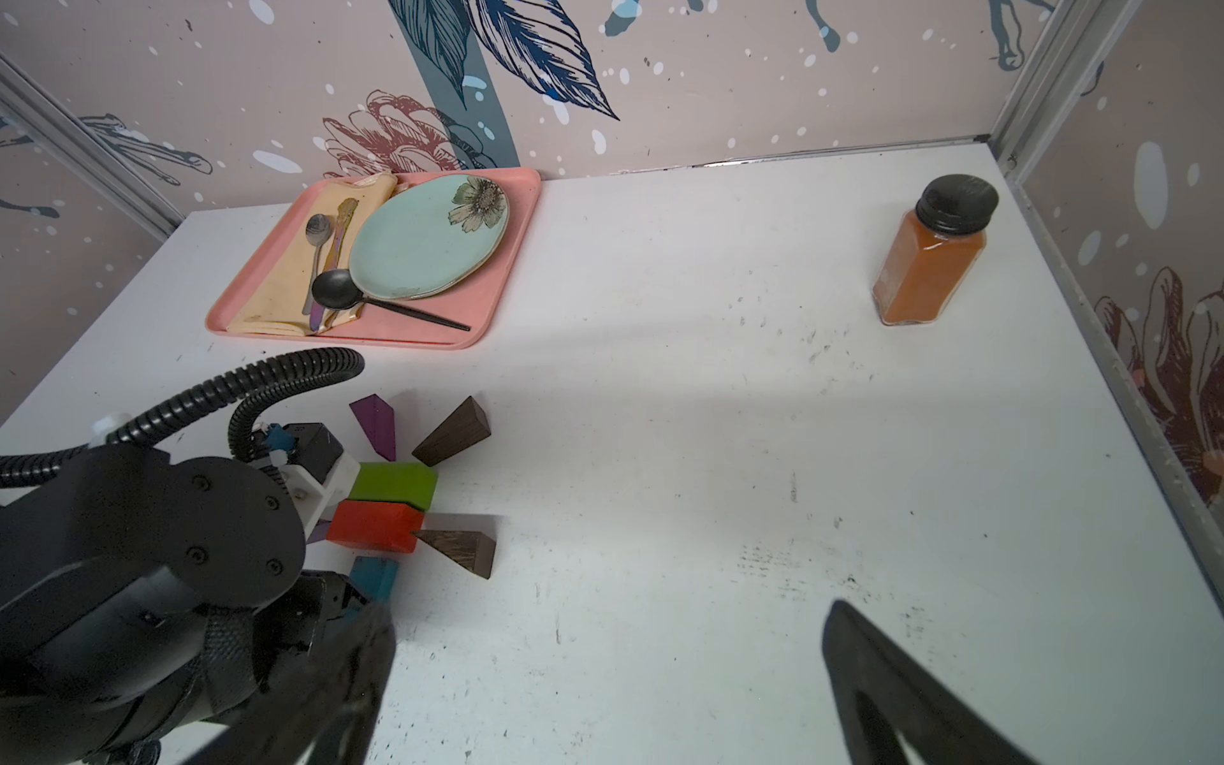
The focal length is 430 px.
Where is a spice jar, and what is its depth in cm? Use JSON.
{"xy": [941, 237], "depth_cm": 29.0}
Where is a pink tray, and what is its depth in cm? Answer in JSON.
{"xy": [465, 304], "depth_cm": 46.4}
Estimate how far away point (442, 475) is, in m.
0.370
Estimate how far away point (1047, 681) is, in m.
0.238
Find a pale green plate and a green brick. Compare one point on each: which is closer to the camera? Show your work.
Pale green plate: pixel (431, 234), depth ≈ 52.7 cm
Green brick: pixel (389, 482), depth ≈ 34.2 cm
Comparison: 34.2 < 52.7
Closer to the camera: green brick
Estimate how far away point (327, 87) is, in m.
0.535
